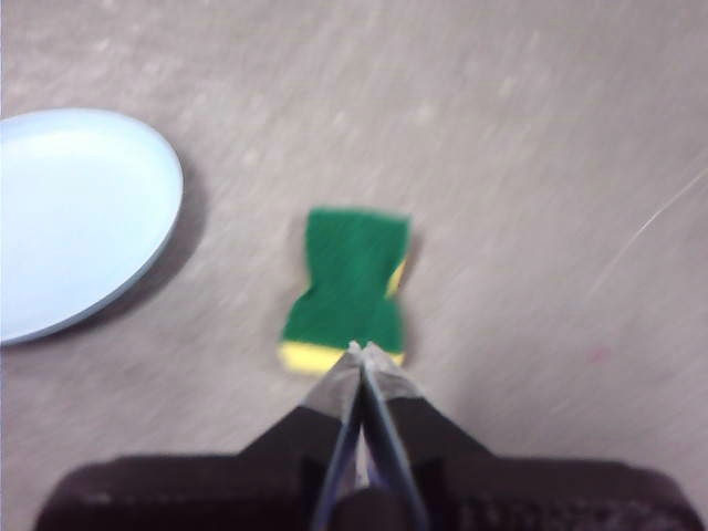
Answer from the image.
Q: what is distance between pixel (635, 151) and pixel (333, 453)
Use millimeters.
A: Approx. 422 millimeters
Q: What's the 3D distance pixel (526, 312) to the cloth at (347, 290), in millimeters?
A: Approx. 119 millimeters
Q: Farther one, pixel (582, 401) or pixel (333, 453)?
A: Pixel (582, 401)
Q: Measure how far pixel (25, 277) and pixel (680, 393) are from each other. Use millimeters.
A: Approx. 406 millimeters
Q: Need depth of the cloth at (347, 290) from the camera. Use millimeters.
A: Approx. 288 millimeters
